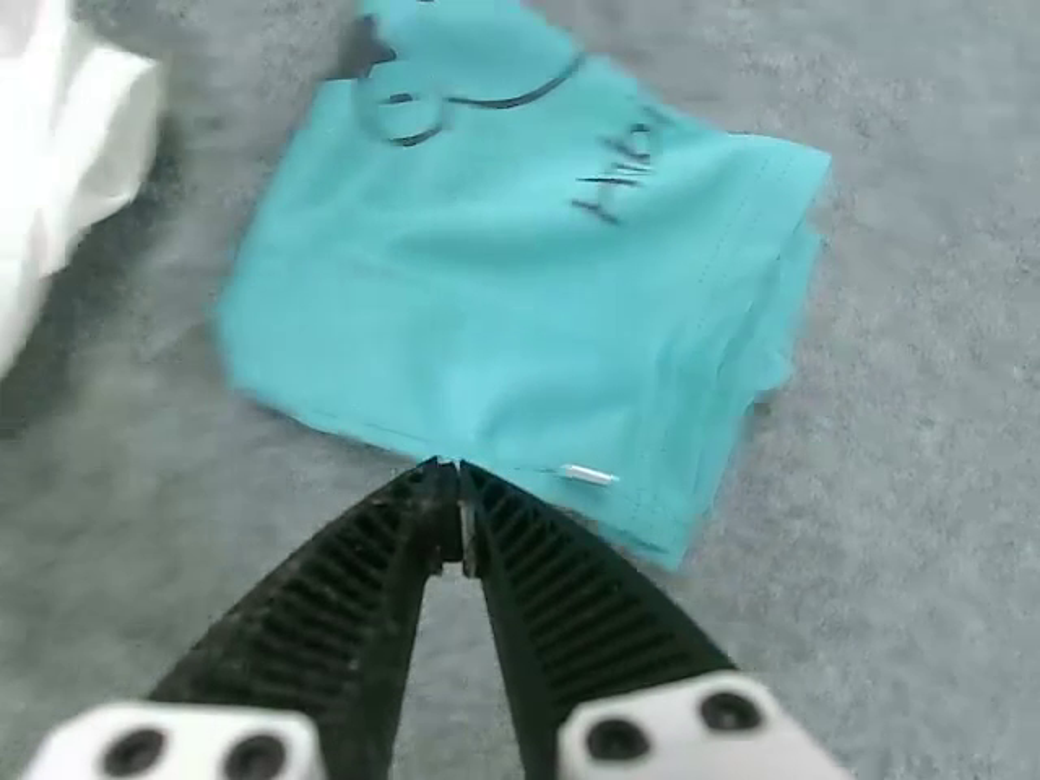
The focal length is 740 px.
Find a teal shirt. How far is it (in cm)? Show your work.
Location: (522, 325)
Edge pixels: (287, 150), (772, 392)
Apparent size = sqrt((772 - 287)**2 + (392 - 150)**2) = 542 px
Actual size ~ 17.1 cm
Distance from the camera = focal length * actual size / apparent size = 740 * 17.1 / 542 = 23.3 cm
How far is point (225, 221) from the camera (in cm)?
21.3
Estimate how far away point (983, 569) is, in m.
0.313
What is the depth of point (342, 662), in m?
0.086
